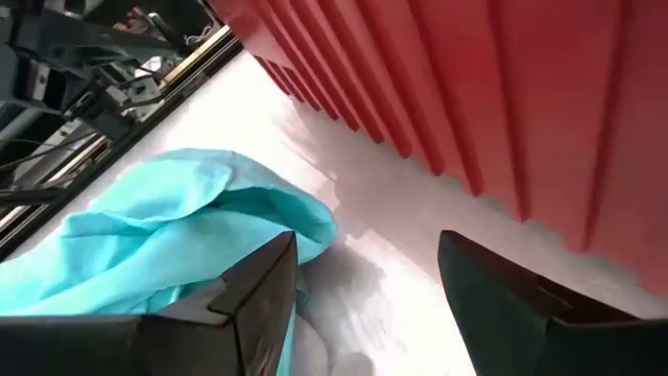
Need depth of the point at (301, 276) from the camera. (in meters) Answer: Roughly 0.263 meters from the viewpoint.
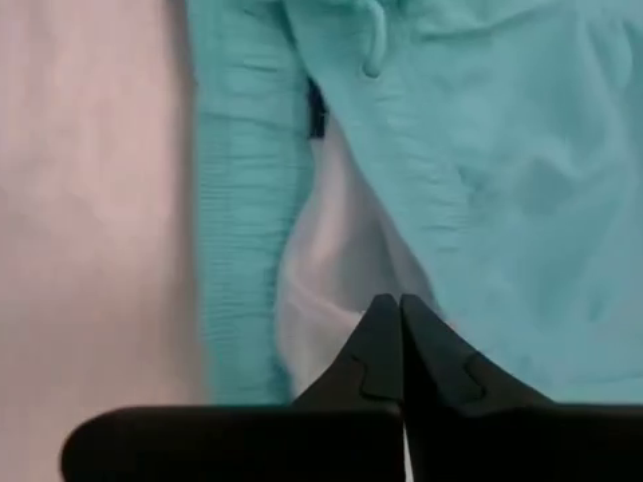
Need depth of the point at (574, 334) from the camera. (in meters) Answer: Roughly 0.259 meters from the viewpoint.
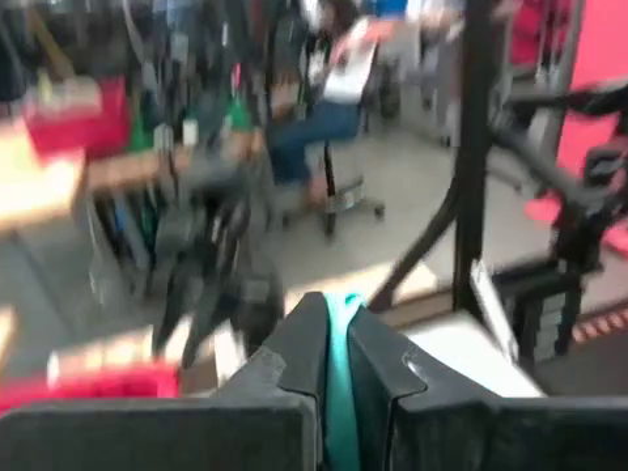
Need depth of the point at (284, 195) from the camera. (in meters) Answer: Roughly 2.961 meters from the viewpoint.
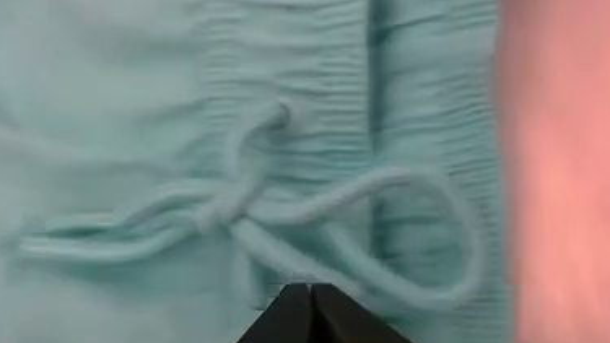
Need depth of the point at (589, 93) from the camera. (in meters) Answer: Roughly 0.146 meters from the viewpoint.
